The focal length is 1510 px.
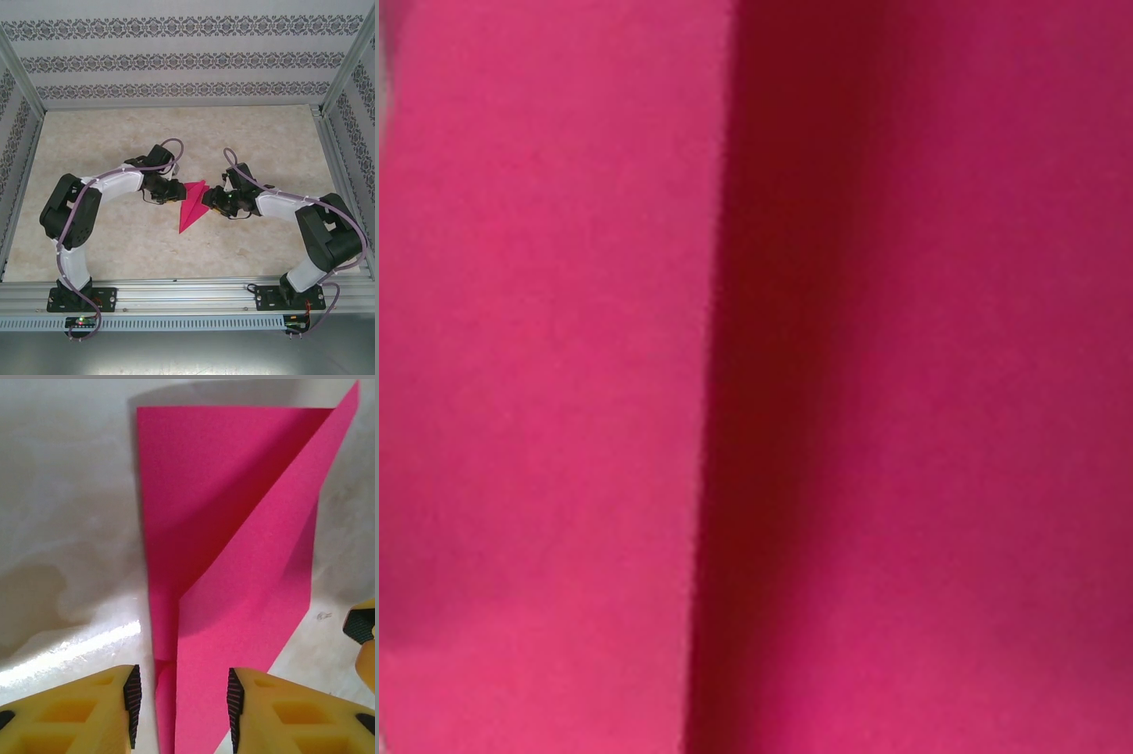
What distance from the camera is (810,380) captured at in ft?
0.420

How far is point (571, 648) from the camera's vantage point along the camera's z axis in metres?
0.158

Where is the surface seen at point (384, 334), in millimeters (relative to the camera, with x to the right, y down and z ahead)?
(-41, -4, 174)

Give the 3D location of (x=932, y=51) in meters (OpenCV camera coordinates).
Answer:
(0.013, -0.024, 0.115)

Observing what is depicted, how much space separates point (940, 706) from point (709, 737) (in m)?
0.030

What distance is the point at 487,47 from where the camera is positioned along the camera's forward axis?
0.152 m

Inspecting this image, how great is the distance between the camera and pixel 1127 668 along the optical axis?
10.9cm

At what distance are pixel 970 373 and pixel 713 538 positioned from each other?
0.035m

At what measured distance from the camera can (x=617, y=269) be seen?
144mm

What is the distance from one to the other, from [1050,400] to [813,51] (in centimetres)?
3.4

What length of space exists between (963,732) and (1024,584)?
0.015 metres

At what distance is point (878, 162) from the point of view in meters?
0.120

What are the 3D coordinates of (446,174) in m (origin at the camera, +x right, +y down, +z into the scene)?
(-0.031, -0.020, 0.161)

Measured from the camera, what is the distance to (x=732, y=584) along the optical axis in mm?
138

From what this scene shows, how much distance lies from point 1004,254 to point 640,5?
1.71 inches

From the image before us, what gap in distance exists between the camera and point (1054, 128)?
0.354 feet

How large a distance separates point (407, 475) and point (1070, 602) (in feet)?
0.293

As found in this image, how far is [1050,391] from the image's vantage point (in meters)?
0.111
